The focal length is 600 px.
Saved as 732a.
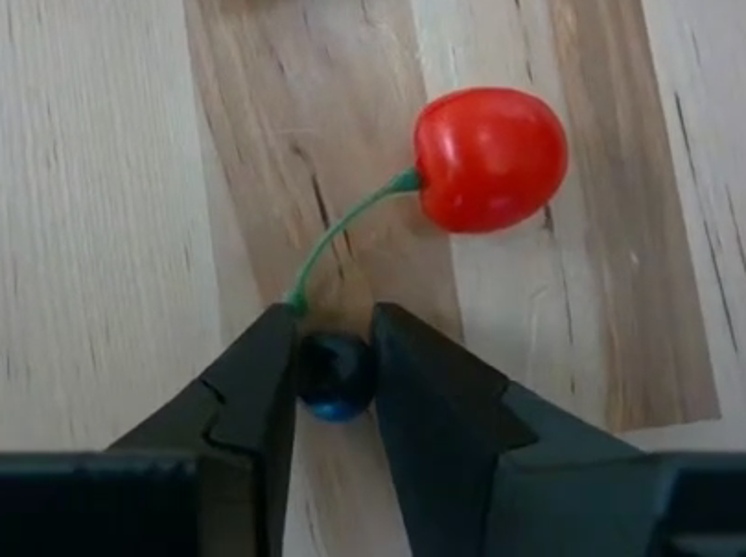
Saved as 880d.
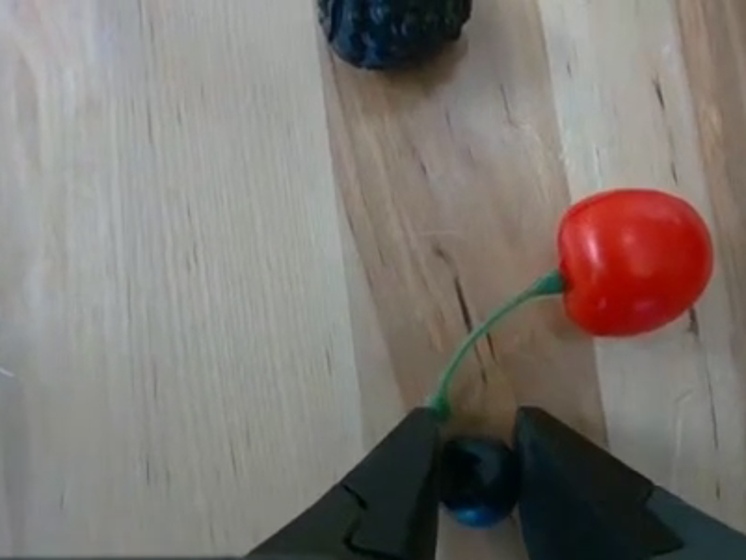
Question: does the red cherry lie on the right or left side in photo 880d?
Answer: right

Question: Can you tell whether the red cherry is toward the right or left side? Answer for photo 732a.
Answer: right

